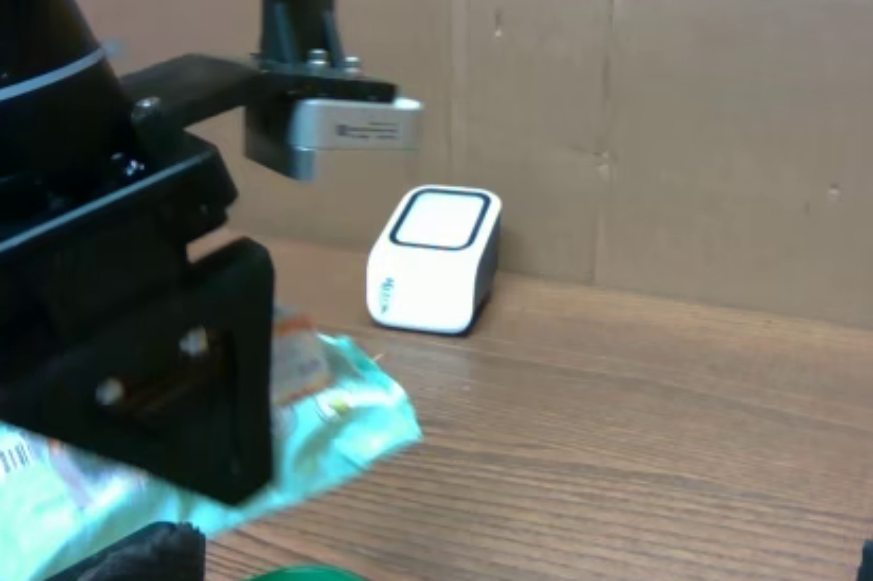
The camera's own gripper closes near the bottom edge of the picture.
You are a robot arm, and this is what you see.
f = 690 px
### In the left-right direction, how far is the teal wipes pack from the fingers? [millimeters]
124 mm left

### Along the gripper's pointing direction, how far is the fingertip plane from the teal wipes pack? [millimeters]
~70 mm

